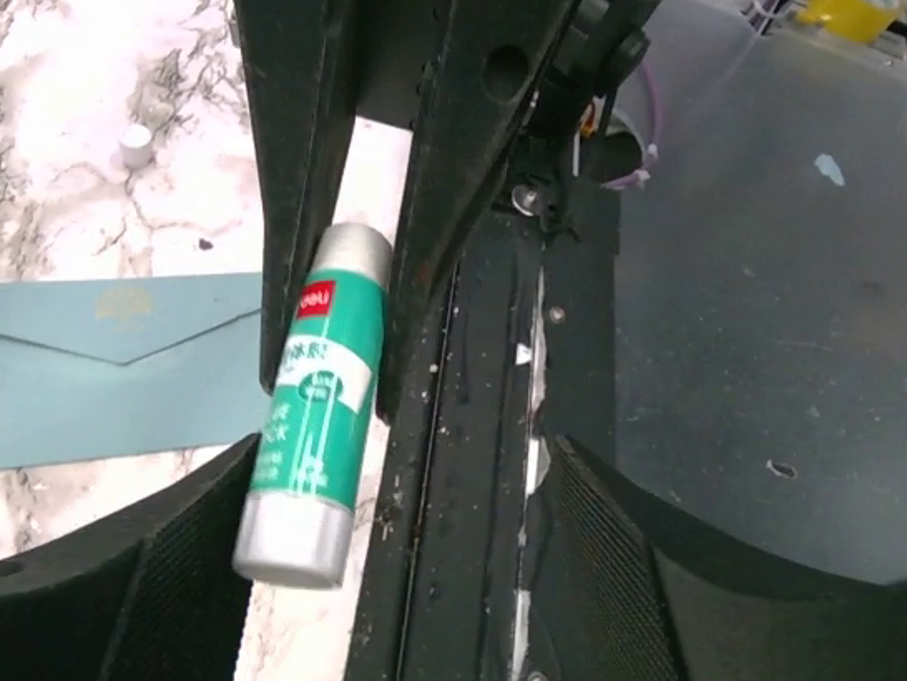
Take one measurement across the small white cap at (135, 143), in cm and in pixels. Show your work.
Physical size ≈ 2.9 cm
Opposite edges: (135, 123), (135, 168)
Size in the image = 168 - 123 = 45 px
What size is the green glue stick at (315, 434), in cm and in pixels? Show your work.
Physical size ≈ 7.4 cm
Opposite edges: (284, 585), (359, 225)
Size in the image = √((359 - 284)² + (585 - 225)²) = 368 px
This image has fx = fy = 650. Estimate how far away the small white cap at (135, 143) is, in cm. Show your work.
Distance from the camera = focal length × physical size / size in the image = 650 × 2.9 / 45 = 41.9 cm
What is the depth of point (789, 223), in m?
0.585
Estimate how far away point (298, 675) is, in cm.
32.9
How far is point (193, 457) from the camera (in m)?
0.359
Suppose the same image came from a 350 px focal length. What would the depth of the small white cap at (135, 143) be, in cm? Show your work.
Distance from the camera = focal length × physical size / size in the image = 350 × 2.9 / 45 = 22.6 cm
